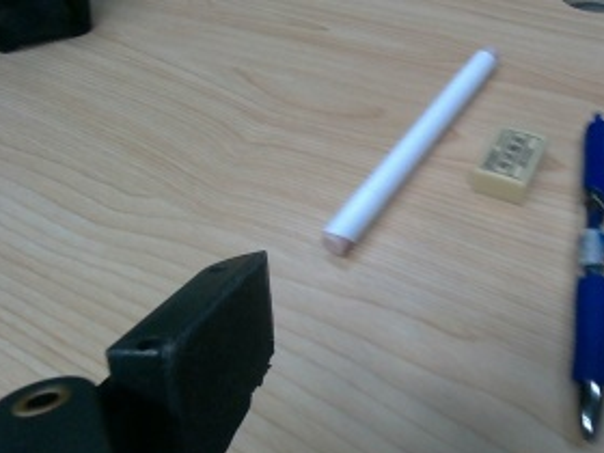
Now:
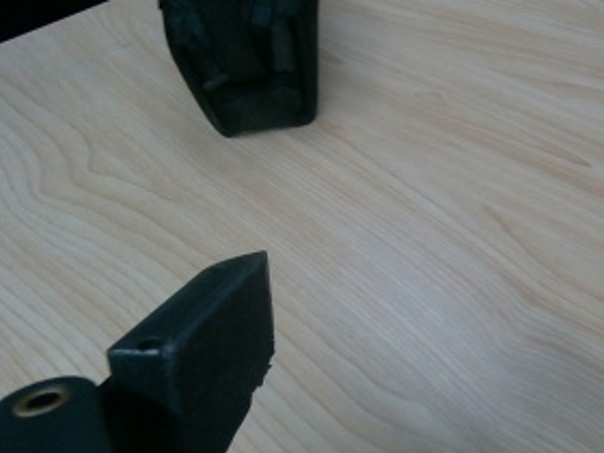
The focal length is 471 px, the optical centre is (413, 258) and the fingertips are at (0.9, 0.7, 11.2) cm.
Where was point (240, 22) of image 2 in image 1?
out of view
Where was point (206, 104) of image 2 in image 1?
out of view
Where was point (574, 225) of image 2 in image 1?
[305, 69]
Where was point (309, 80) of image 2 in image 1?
out of view
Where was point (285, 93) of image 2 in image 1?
[51, 3]
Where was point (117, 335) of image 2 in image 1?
out of view
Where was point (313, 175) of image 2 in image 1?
[87, 70]
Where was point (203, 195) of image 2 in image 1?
out of view
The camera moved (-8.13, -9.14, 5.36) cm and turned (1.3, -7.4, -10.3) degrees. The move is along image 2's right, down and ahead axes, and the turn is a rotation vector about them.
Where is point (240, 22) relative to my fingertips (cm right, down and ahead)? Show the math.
Match in image 1: out of view, so can't triangulate
Depth ≈ 21.6 cm
Right of the camera = (x − centre x) × depth / focal length = (240 − 413) × 21.6 / 471 = -7.9 cm
Down from the camera = (y − centre y) × depth / focal length = (22 − 258) × 21.6 / 471 = -10.8 cm
From the fingertips = (right, down, depth) − fingertips = (-7.9, -10.8, 21.6) − (0.9, 0.7, 11.2) = (-8.8, -11.5, 10.4) cm
Would closing now pinch that exact spot? no
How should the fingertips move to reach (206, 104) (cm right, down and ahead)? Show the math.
Match in image 1: out of view, so can't triangulate
Depth ≈ 24.7 cm
Right of the camera = (x − centre x) × depth / focal length = (206 − 413) × 24.7 / 471 = -10.9 cm
Down from the camera = (y − centre y) × depth / focal length = (104 − 258) × 24.7 / 471 = -8.1 cm
From the fingertips = (right, down, depth) − fingertips = (-10.9, -8.1, 24.7) − (0.9, 0.7, 11.2) = (-11.8, -8.8, 13.5) cm
Would closing now pinch that exact spot? no
